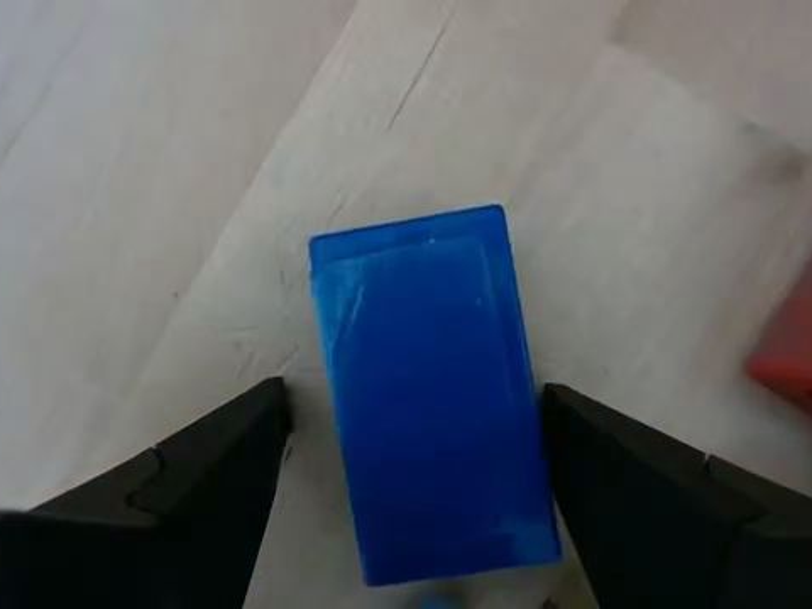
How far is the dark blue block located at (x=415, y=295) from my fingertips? Something like 1.4 inches.
